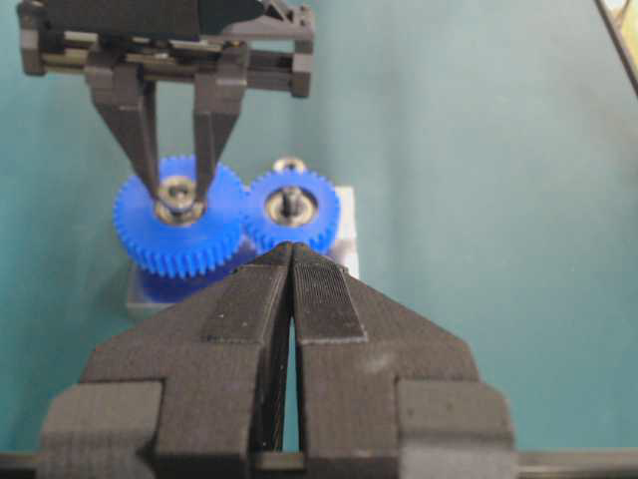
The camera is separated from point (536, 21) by 633mm.
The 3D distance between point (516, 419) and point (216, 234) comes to 218mm.
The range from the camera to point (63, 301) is 435mm.
